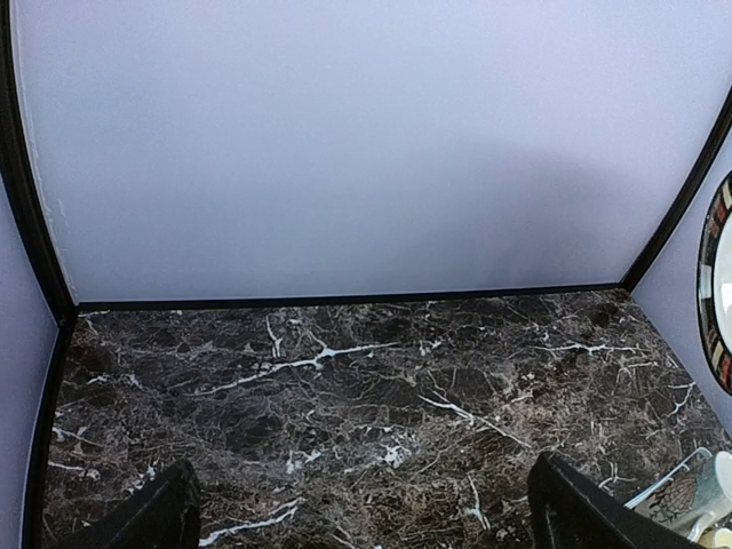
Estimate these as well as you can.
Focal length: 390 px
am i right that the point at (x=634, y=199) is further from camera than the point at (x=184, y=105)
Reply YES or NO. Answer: YES
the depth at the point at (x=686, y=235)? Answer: 0.688 m
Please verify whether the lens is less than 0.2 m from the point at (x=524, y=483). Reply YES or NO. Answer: NO
